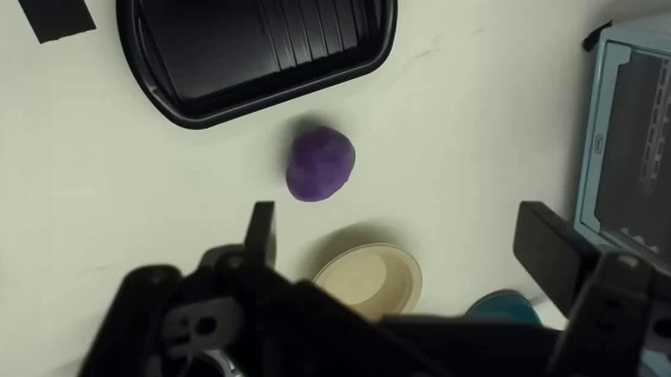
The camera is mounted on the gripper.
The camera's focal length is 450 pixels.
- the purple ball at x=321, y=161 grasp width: 6cm
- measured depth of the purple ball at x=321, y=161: 44cm
